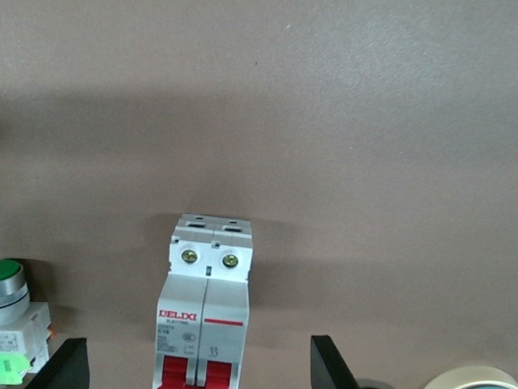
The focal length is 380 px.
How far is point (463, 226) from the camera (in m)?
0.201
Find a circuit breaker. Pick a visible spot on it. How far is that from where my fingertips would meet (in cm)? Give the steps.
Where the fingertips would meet: pixel (199, 344), depth ≈ 16.4 cm
Circuit breaker: pixel (202, 323), depth ≈ 15.1 cm
Ahead = object depth − fingertip depth = 15.1 − 16.4 = -1.3 cm
Right of the fingertips ≈ 0.2 cm
Down from the fingertips ≈ -1.3 cm
Total distance = √(ahead² + right² + down²) = √((-1.3)² + 0.2² + (-1.3)²) = 1.8 cm
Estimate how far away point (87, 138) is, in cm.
19.6
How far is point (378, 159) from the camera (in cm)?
19.3
